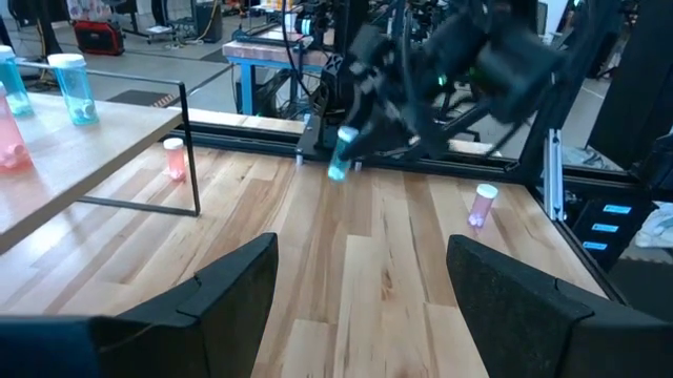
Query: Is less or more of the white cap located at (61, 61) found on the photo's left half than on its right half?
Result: More.
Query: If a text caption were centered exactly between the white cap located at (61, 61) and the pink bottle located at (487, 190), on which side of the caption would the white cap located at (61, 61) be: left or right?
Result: Left.
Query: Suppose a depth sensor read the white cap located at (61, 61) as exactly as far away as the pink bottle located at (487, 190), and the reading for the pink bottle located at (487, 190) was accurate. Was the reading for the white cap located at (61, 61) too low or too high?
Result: Too high.
